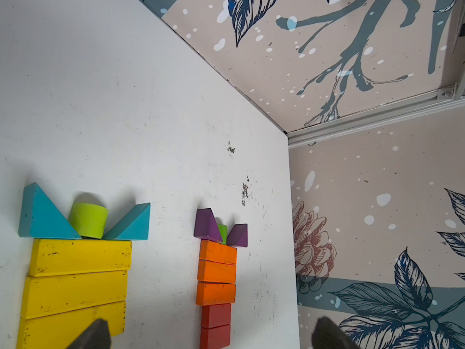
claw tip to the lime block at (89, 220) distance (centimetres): 19
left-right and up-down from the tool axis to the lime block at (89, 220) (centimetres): 12 left, then 4 down
